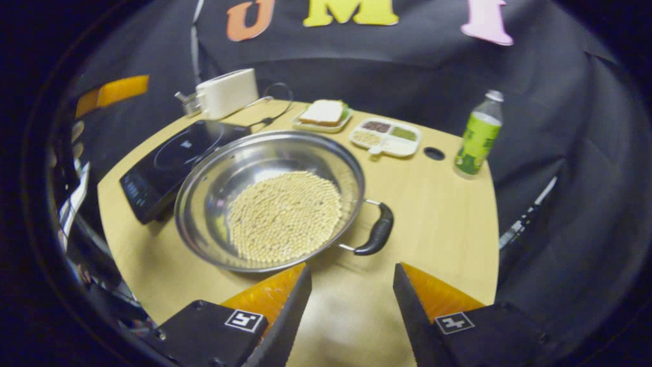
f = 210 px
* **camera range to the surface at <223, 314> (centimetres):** 6.7
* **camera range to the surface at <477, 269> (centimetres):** 20.6
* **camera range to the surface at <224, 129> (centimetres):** 45.7
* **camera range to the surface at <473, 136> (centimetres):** 29.3
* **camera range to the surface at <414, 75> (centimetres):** 54.1
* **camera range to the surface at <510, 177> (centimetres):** 54.7
